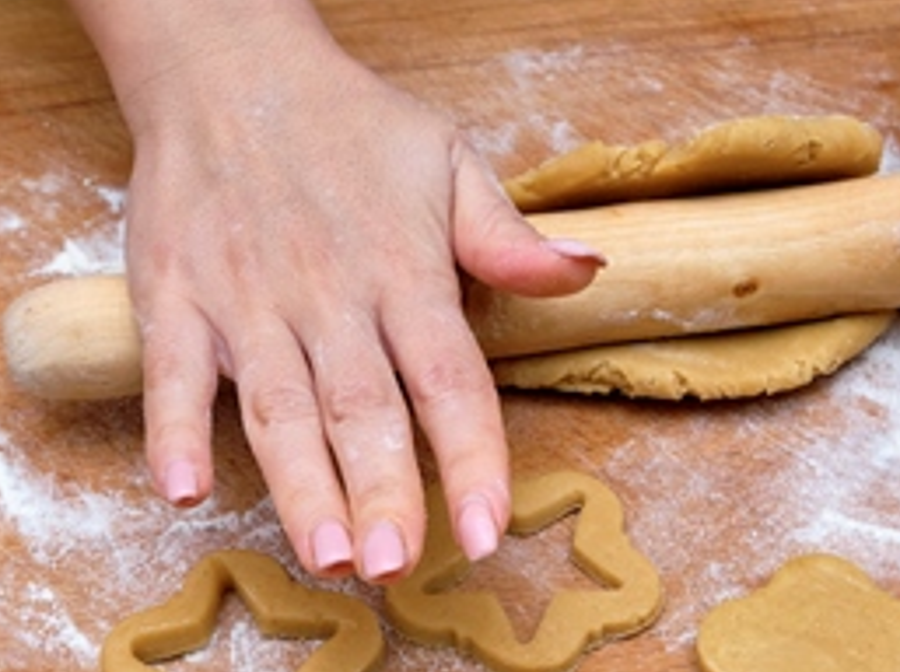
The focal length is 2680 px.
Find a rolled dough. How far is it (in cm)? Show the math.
Position in the image: (702, 176)
Endpoints: (572, 393), (842, 117)
Apparent size = sqrt((842 - 572)**2 + (393 - 117)**2) = 386 px
Physical size ~ 10.6 cm
Depth = focal length * physical size / apparent size = 2680 * 10.6 / 386 = 73.6 cm
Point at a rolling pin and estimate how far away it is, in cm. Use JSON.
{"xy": [667, 271], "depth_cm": 72.1}
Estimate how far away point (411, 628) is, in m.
0.68
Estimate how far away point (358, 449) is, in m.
0.66
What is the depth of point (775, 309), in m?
0.74
